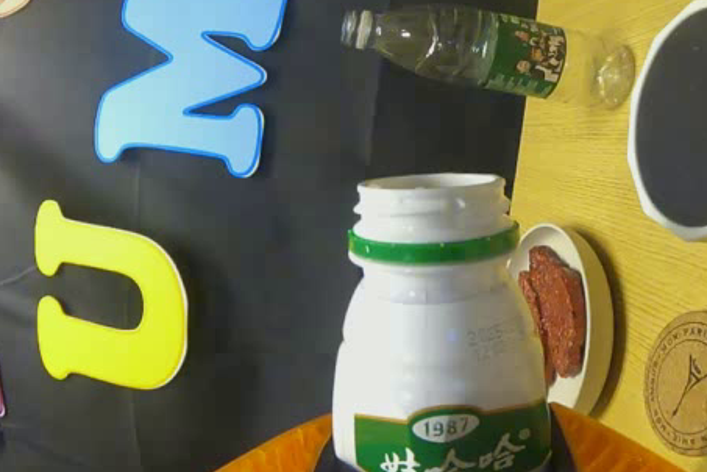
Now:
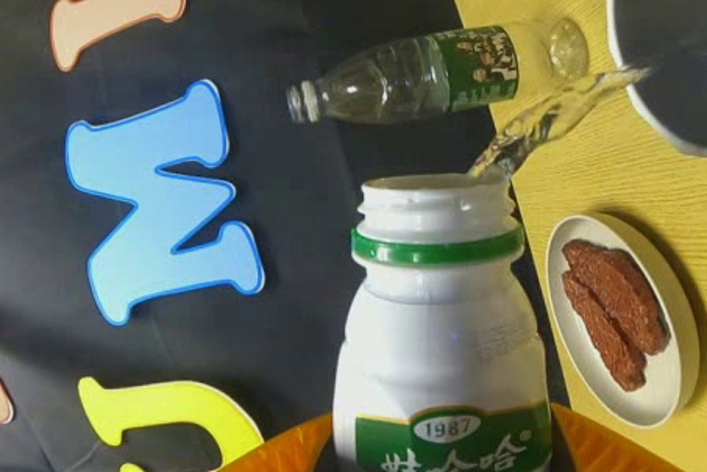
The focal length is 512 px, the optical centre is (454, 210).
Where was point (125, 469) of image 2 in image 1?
[45, 302]
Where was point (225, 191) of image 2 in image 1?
[256, 75]
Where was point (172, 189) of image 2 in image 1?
[209, 56]
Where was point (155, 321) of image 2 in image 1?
[140, 169]
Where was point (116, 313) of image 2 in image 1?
[108, 150]
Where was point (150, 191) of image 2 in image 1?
[189, 51]
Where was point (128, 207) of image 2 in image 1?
[162, 58]
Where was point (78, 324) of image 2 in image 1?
[68, 148]
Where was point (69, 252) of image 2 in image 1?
[90, 80]
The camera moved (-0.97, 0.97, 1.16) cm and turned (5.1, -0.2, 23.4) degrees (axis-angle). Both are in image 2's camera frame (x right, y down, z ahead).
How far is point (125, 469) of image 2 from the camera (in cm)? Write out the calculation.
Match in image 1: (45, 302)
Lens distortion: too large to triangulate
Depth by eye ≈ 59.1 cm
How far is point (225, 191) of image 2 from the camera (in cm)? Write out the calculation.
Match in image 1: (256, 75)
Lens distortion: too large to triangulate
Depth by eye ≈ 65.5 cm
